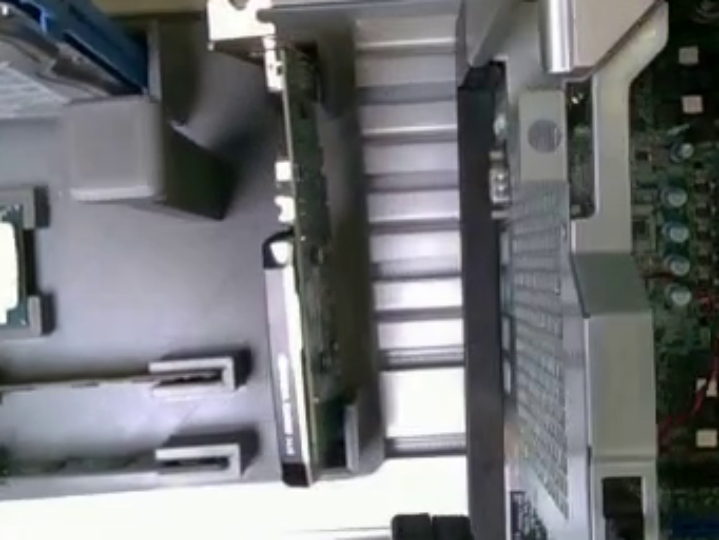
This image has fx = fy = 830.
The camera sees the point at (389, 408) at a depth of 0.37 m.
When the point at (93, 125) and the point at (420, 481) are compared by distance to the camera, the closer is the point at (93, 125).
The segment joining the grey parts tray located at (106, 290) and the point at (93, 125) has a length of 0.15 m.
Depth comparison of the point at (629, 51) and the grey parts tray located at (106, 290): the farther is the grey parts tray located at (106, 290).
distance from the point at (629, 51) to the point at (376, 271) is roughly 0.18 m
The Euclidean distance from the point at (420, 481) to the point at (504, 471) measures 0.04 m.
